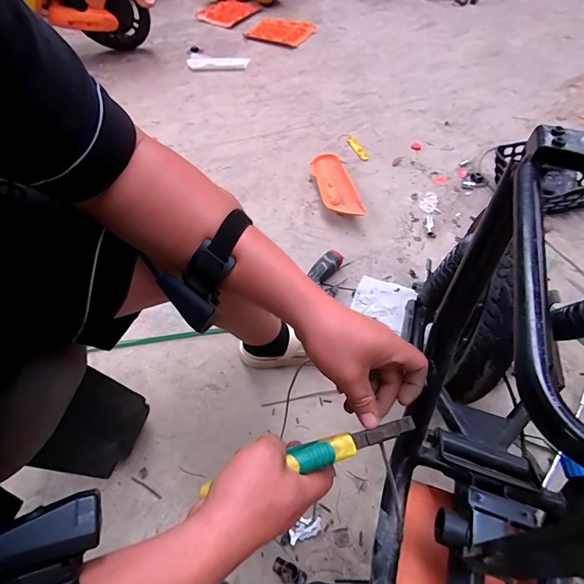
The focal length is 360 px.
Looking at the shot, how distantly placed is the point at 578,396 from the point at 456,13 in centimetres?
233.2

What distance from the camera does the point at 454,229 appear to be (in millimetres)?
1168

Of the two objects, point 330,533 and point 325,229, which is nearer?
point 330,533

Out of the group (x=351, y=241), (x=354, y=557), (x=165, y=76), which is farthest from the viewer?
(x=165, y=76)

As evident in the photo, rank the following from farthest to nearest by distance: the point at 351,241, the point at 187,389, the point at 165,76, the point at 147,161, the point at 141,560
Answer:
1. the point at 165,76
2. the point at 351,241
3. the point at 187,389
4. the point at 147,161
5. the point at 141,560

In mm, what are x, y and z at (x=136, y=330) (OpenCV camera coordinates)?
(-424, 105, 974)

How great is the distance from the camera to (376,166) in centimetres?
136.5

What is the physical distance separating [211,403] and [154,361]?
0.20m

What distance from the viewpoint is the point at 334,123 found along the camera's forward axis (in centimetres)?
153.2

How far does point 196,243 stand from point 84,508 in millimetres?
216

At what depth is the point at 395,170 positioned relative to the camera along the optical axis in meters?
1.36

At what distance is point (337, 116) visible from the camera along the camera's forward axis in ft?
5.23

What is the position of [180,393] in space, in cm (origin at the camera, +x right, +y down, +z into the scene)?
(-27.2, 24.8, 87.6)

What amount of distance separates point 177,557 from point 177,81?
2071mm

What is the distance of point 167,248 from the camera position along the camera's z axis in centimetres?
34.0

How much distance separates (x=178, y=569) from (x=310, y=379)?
25.64 inches

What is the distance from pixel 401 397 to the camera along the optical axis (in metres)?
0.35

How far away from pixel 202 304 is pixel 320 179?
1049 mm

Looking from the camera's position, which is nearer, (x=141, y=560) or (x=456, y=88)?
(x=141, y=560)

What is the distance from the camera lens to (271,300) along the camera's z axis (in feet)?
1.10

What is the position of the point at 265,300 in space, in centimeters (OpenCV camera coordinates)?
(-2.5, 0.8, 33.9)

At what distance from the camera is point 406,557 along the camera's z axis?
0.49 m

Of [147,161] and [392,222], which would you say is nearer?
[147,161]
